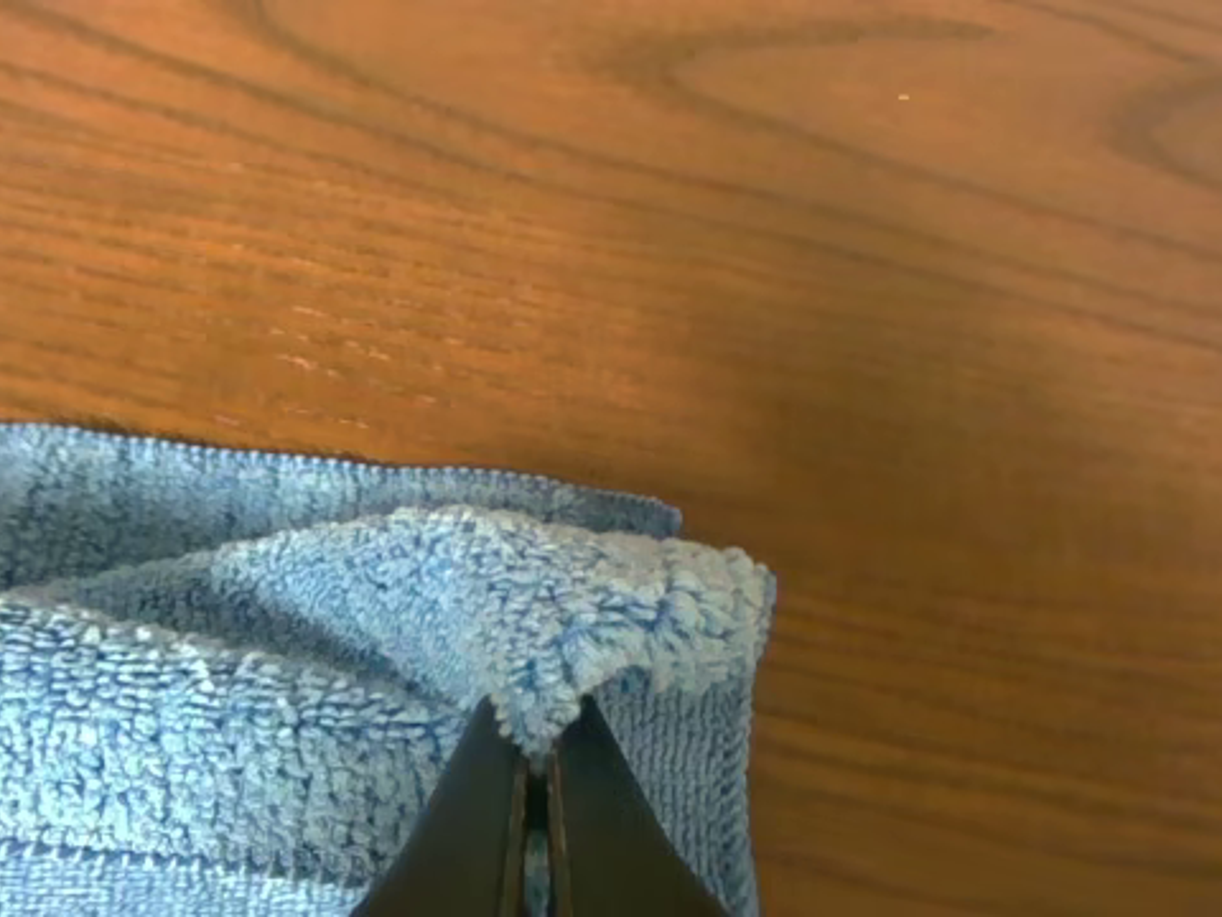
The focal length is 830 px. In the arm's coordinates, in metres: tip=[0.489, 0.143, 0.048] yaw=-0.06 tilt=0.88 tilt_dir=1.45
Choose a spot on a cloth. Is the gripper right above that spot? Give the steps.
Cloth: pixel (110, 658)
Spot straight below the gripper: (502, 790)
Error right in the image ≈ -0.062 m
Error up in the image ≈ 0.017 m
Image right, in the arm's axes = (cos(yaw), sin(yaw)) = (cos(-0.06), sin(-0.06)) = (0.998, -0.060)
Image up, in the arm's axes = (-sin(yaw), cos(yaw)) = (0.060, 0.998)
Move = error right · image right + error up · image up = -0.062 · (0.998, -0.060) + 0.017 · (0.060, 0.998) = (-0.061, 0.021) m
Target = tip + move = (0.489, 0.143) + (-0.061, 0.021) = (0.428, 0.164) m
Length of the move = √((-0.061)² + 0.021²) = 0.065 m
Lined up (within 0.02 m)? 0.065 ≥ 0.02, so no
